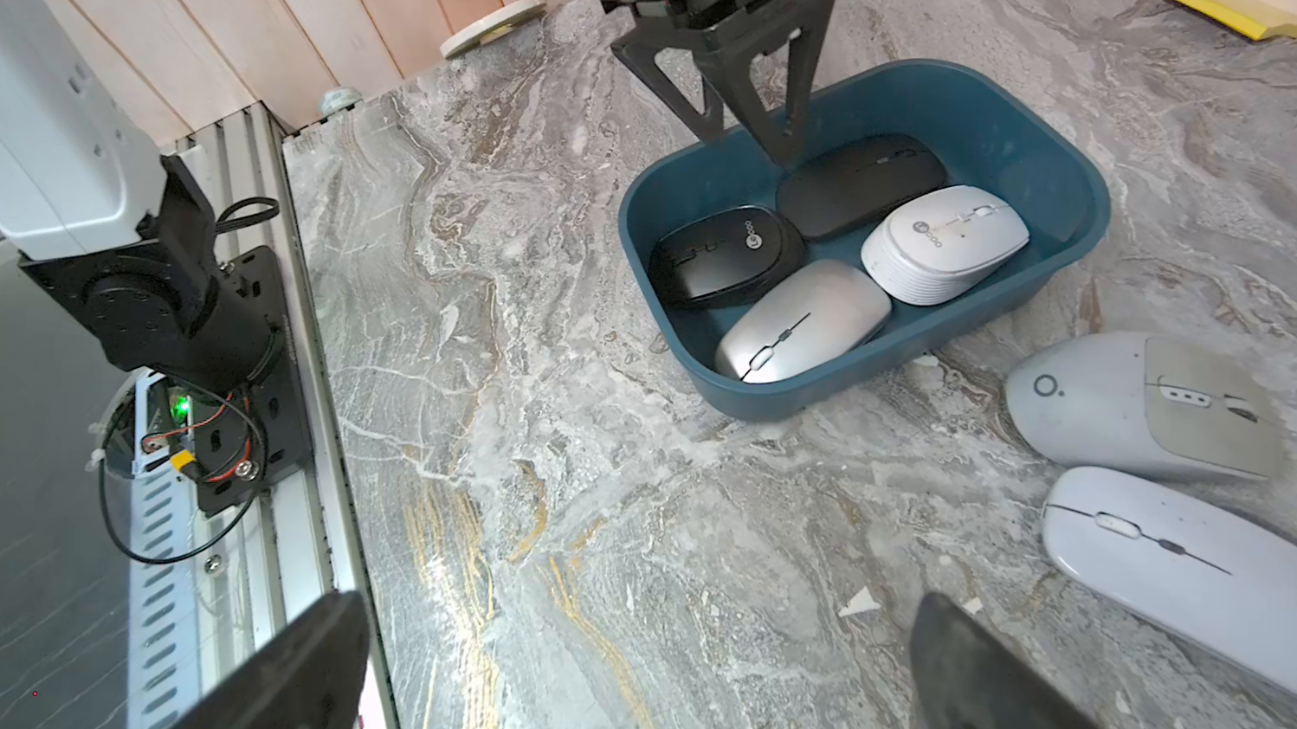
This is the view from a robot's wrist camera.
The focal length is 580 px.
[request] To pick up the rounded black mouse at (726,257), how wide is it across?
(1) 11.5 centimeters (2) 5.9 centimeters
[reply] 2
[request] Tell me the distance between the camera and the silver mouse at (808,318).
(1) 33.4 centimeters (2) 17.9 centimeters
[reply] 1
[request] Which one is closer up, the flat black mouse at (866,185) or the flat white mouse at (1207,581)?
(1) the flat white mouse (2) the flat black mouse
[reply] 1
[request] What's the distance from my viewpoint to the white ribbed mouse at (947,239)?
(1) 16.3 centimeters (2) 33.8 centimeters (3) 144.4 centimeters (4) 69.8 centimeters
[reply] 2
[request] In this picture, how far from the camera is the grey marbled tabletop at (560,545)?
(1) 48.6 centimeters (2) 20.8 centimeters (3) 31.8 centimeters
[reply] 3
